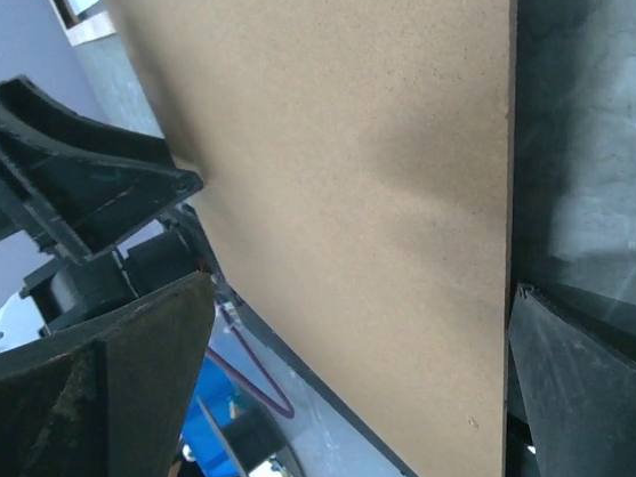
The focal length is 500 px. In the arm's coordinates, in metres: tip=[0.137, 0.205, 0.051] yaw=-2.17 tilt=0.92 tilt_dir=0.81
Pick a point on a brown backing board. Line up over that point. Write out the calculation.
Brown backing board: pixel (322, 58)
Where the gripper would land: (420, 246)
Error right in the picture ≈ -0.043 m
Error up in the picture ≈ 0.049 m
Picture right, in the arm's axes = (cos(yaw), sin(yaw)) = (cos(-2.17), sin(-2.17)) = (-0.564, -0.826)
Picture up, in the arm's axes = (-sin(yaw), cos(yaw)) = (0.826, -0.564)
Move = error right · picture right + error up · picture up = -0.043 · (-0.564, -0.826) + 0.049 · (0.826, -0.564) = (0.065, 0.008) m
New position = tip + move = (0.137, 0.205) + (0.065, 0.008) = (0.202, 0.213) m
Distance to move = √(0.065² + 0.008²) = 0.065 m
Already lined up (within 0.02 m)? 0.065 ≥ 0.02, so no
